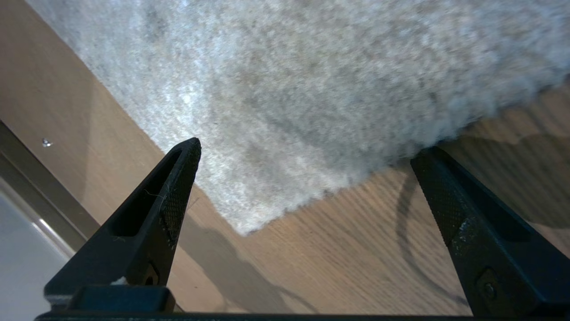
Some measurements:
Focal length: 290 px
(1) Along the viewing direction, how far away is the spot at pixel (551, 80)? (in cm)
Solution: about 10.3 centimeters
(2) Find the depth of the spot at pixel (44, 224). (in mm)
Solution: about 445 millimeters
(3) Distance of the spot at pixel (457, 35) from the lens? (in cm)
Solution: about 11.1 centimeters
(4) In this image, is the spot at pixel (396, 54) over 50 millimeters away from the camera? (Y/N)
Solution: Y
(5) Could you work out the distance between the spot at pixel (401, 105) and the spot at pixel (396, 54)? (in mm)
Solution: about 23 millimeters
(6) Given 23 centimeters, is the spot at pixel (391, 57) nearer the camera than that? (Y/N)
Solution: Y
